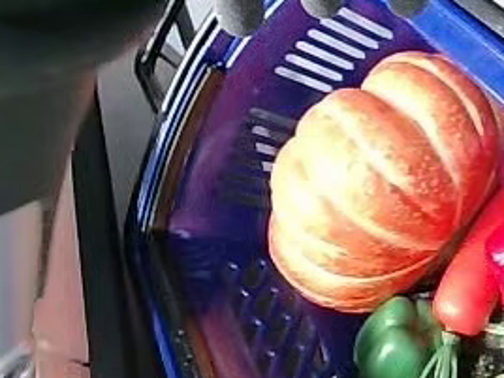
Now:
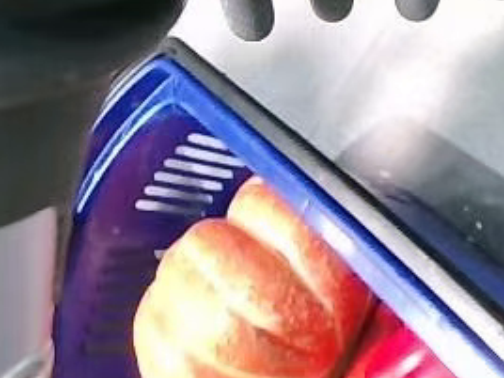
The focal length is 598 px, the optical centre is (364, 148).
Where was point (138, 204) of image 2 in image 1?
[278, 70]
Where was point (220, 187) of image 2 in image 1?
[353, 66]
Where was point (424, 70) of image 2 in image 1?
out of view
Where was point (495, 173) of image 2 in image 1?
out of view
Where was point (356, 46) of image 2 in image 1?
out of view
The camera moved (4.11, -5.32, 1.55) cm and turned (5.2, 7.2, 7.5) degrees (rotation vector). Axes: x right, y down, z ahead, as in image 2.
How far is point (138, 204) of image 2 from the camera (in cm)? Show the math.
In image 1: (278, 70)
Lens distortion: small
Corrected for the turn = (278, 70) rotated by (-5.2, -7.2, -7.5) degrees = (194, 140)
Disparity in y = 140 - 204 = -64 px
Pixels from centre = 140 - 148 = -8 px
Depth = (focal length * move down - pixels from centre * move ahead) / disparity = (598 * (-5.32) - (-8) * 1.55) / (-64) = (-3181.36 - (-12.4)) / (-64) = -3168.96 / (-64) = 49.5 cm
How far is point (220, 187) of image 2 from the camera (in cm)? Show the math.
In image 1: (353, 66)
Lens distortion: small
Corrected for the turn = (353, 66) rotated by (-5.2, -7.2, -7.5) degrees = (271, 127)
Disparity in y = 127 - 187 = -60 px
Pixels from centre = 127 - 148 = -21 px
Depth = (focal length * move down - pixels from centre * move ahead) / disparity = (598 * (-5.32) - (-21) * 1.55) / (-60) = (-3181.36 - (-32.55)) / (-60) = -3148.81 / (-60) = 52.5 cm
